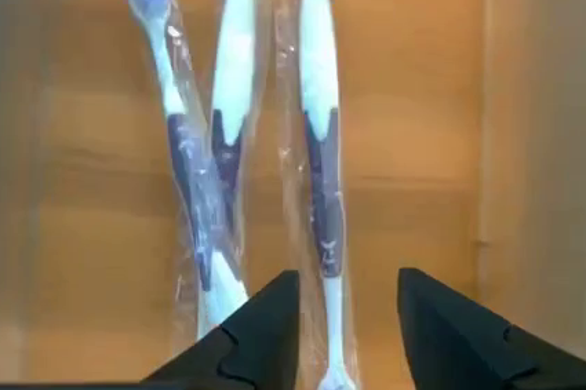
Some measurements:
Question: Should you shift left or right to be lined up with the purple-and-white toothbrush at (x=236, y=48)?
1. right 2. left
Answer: 2.

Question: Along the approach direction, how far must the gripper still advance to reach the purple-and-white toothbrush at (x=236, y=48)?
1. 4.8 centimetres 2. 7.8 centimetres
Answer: 2.

